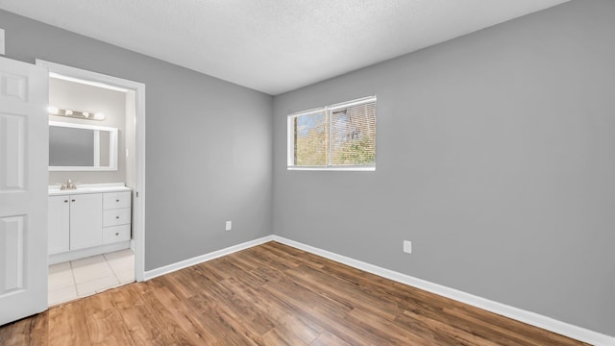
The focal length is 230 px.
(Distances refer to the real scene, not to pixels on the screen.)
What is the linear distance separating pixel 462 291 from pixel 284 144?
2877 millimetres

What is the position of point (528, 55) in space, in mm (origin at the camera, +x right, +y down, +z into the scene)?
(1763, -941, 1870)

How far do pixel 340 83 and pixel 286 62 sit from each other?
0.77m

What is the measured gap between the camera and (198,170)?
3.05m

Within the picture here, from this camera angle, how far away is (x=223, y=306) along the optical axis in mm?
2094

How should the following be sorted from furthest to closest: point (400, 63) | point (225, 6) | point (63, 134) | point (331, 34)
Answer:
point (63, 134), point (400, 63), point (331, 34), point (225, 6)

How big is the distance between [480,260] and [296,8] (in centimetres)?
264

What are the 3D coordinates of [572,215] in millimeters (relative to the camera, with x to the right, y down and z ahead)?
(1952, 315, 1725)

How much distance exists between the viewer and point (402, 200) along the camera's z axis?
255 centimetres

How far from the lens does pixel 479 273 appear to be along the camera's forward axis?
2.09 metres

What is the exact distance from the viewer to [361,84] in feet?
9.41

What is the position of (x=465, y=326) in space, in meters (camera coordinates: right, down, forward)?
(1.24, 1.20, 1.83)

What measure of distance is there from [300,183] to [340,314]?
194cm

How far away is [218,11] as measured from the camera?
1838mm

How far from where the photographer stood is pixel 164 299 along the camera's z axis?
220 centimetres

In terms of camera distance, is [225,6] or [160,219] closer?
[225,6]

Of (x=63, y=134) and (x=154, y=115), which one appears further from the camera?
(x=63, y=134)

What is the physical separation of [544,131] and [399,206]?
132 centimetres

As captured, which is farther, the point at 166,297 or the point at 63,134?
the point at 63,134

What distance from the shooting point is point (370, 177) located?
2799 millimetres

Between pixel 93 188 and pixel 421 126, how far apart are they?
445 cm

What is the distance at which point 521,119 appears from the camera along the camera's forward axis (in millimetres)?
1898

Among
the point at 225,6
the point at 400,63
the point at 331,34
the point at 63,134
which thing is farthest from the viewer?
the point at 63,134
